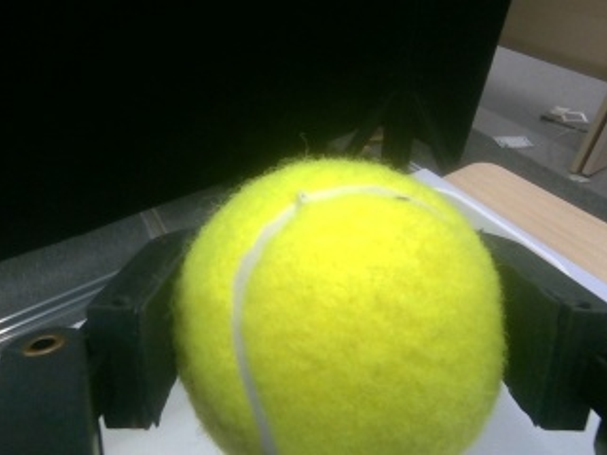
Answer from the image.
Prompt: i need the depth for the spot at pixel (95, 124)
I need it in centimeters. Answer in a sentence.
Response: Along the camera's viewing axis, the spot at pixel (95, 124) is 96.9 cm out.

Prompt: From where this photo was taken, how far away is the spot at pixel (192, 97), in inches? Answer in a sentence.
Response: From the lens, the spot at pixel (192, 97) is about 41.5 in away.

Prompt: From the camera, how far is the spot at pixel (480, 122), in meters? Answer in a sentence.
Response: The camera is separated from the spot at pixel (480, 122) by 1.881 m.

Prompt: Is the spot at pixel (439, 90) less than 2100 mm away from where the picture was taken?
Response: Yes

